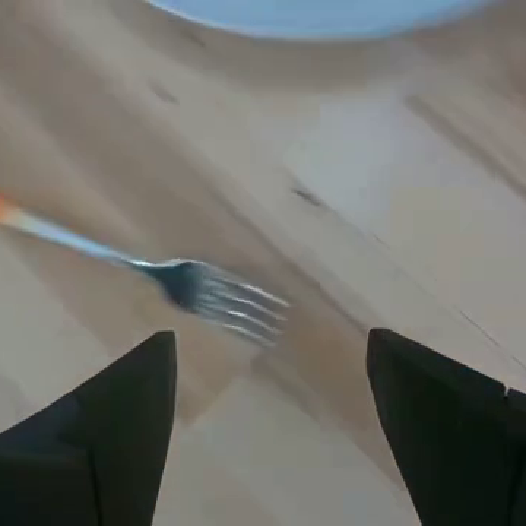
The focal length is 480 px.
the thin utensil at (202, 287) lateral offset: 2.1 cm left
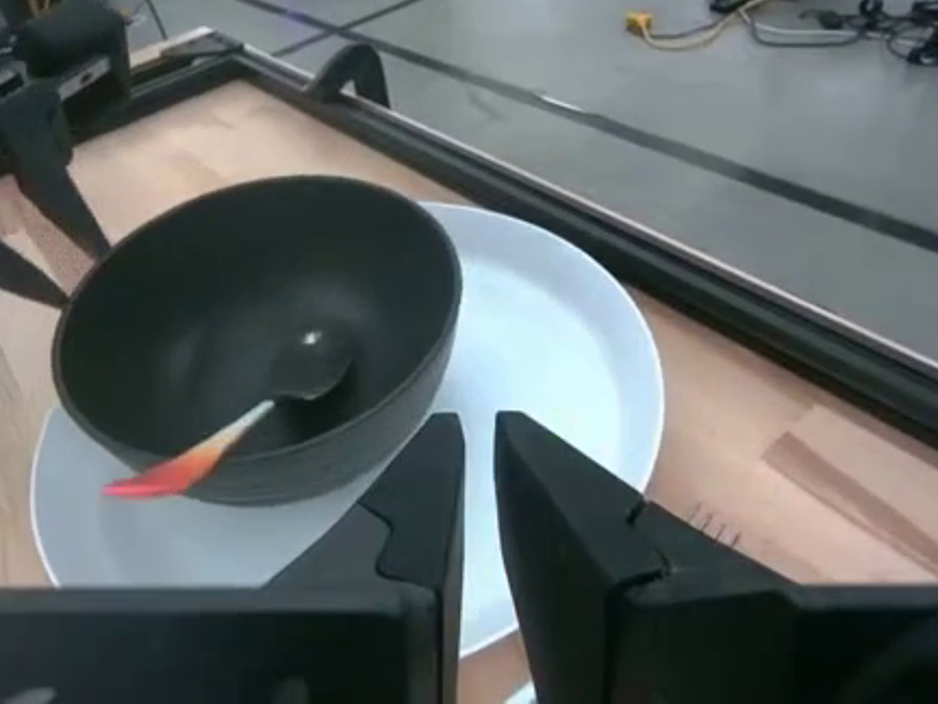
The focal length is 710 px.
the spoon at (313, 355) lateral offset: 5.4 cm left
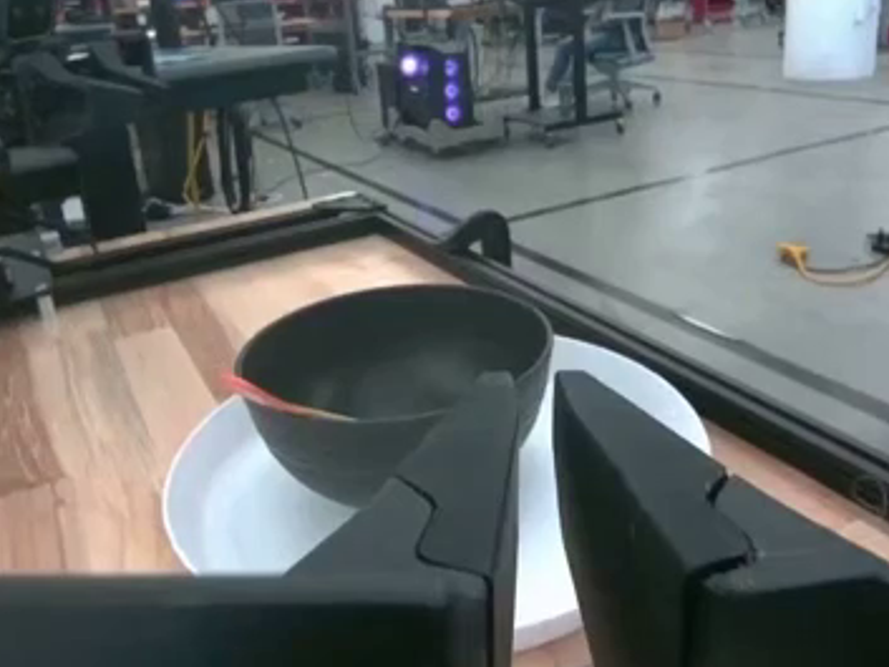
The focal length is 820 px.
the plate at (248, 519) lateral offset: 11.1 cm left
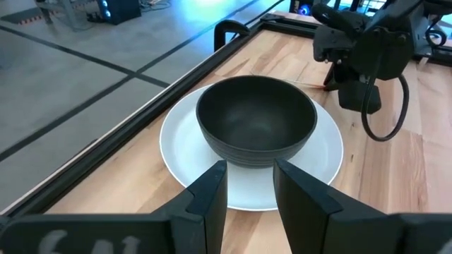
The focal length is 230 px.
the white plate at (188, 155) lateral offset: 6.5 cm left
